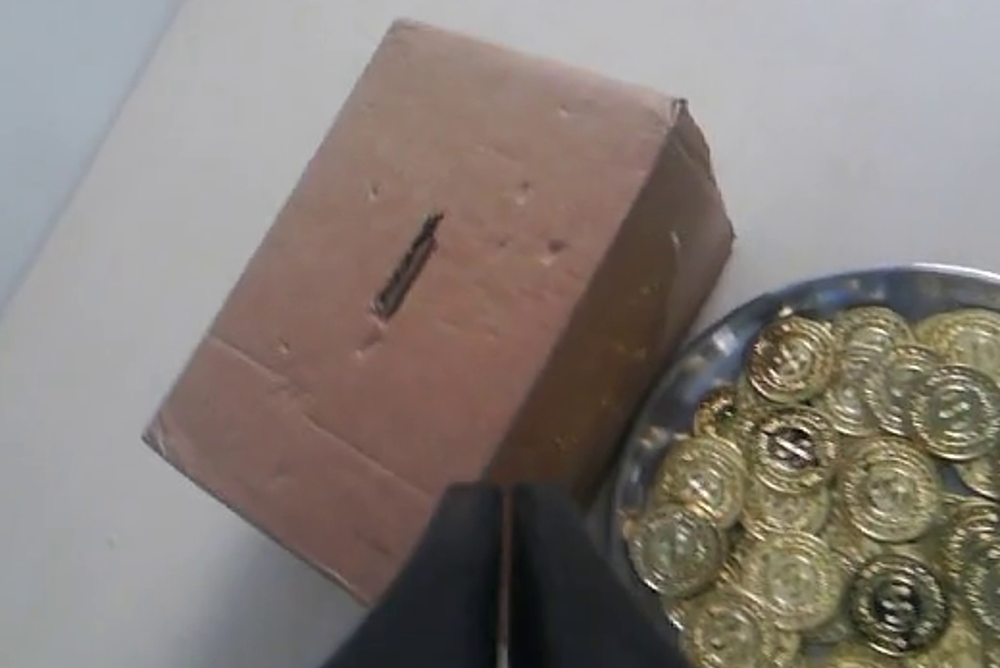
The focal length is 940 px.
Where would you grab the gold coin at <958, 405>, its left or right side, to pull it out toward the nearest side edge of the image?
right
In a largest-first ranking, would it be wrong to place the gold coin at <958, 405> ahead of the box at <497, 247>?
yes
If someone assumed the box at <497, 247> was exactly as large as the gold coin at <958, 405>, would they underestimate or overestimate the size of the box at <497, 247>?
underestimate
